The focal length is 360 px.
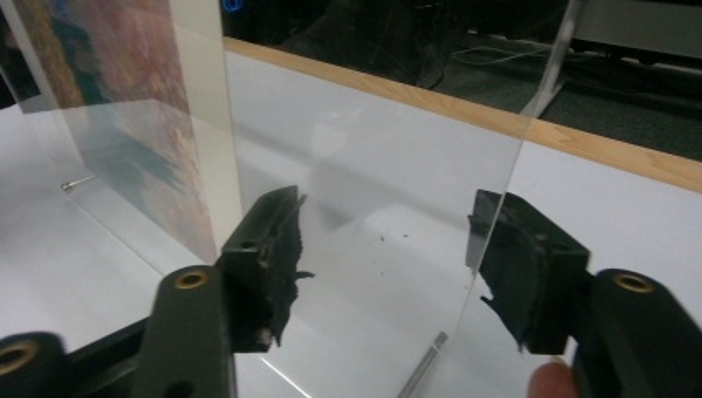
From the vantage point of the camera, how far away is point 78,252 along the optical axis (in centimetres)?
26.3

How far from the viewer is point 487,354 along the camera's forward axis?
0.193 m

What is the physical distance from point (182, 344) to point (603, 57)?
7.052 ft

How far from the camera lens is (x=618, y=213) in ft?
0.833

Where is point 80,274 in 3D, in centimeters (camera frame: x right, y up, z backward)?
(-18.8, -5.2, -24.9)

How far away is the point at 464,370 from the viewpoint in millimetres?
188

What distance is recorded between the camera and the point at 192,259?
25.0 centimetres

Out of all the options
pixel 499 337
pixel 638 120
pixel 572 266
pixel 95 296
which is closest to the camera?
pixel 572 266

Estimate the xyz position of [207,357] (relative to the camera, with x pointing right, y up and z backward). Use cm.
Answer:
(-2.0, -2.3, -5.1)

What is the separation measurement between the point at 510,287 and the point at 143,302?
0.230 meters

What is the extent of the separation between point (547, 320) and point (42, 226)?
1.167ft

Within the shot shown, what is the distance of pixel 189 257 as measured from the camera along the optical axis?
0.252m

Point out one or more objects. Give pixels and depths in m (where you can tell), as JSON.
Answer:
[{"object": "small metal pin", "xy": [70, 186], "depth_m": 0.314}, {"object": "clear pane", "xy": [373, 184]}]

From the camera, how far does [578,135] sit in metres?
0.349

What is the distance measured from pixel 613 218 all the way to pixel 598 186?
0.033m

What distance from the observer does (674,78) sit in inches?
60.33

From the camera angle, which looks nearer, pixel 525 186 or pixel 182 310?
pixel 182 310

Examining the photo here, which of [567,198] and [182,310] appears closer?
[182,310]
